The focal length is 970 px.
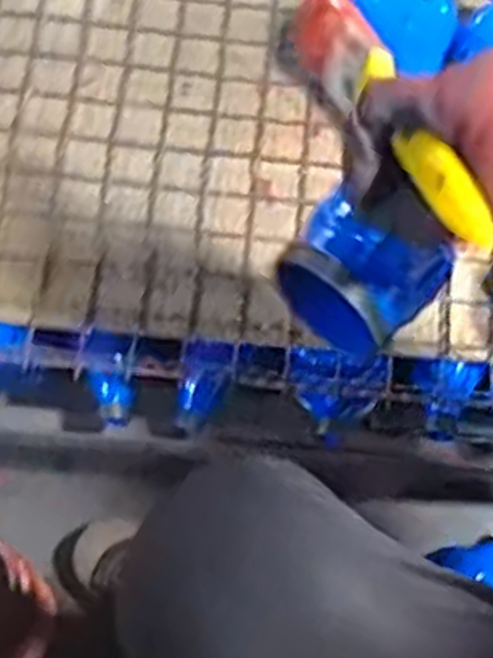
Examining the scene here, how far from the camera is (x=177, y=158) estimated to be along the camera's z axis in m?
0.776

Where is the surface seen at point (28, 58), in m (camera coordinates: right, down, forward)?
(-0.168, -0.204, 0.812)

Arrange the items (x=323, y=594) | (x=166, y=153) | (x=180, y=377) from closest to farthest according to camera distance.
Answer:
(x=323, y=594) < (x=180, y=377) < (x=166, y=153)

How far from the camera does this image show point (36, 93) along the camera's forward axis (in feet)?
2.601

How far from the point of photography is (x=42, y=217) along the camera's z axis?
74.6cm

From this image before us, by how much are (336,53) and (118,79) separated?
343 millimetres

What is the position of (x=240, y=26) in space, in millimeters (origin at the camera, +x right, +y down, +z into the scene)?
(-4, -236, 835)

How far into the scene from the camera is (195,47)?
820mm

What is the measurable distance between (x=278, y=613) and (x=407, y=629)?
49 mm

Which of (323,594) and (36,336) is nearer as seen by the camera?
(323,594)

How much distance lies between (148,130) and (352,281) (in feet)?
1.040

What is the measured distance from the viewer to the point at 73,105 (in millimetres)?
792

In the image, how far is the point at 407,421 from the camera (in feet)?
2.442

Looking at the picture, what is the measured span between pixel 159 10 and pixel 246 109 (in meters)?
0.115

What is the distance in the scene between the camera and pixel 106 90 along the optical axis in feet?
2.631

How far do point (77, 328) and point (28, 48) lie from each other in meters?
0.245

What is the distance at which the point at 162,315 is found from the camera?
707 mm

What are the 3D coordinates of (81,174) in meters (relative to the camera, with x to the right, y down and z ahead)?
(-0.122, -0.112, 0.765)

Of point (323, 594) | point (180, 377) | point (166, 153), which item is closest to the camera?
point (323, 594)

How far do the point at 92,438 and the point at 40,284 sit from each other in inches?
4.70

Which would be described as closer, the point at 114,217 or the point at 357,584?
the point at 357,584

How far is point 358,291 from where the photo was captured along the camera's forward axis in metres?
0.524

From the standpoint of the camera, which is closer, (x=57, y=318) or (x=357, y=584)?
(x=357, y=584)
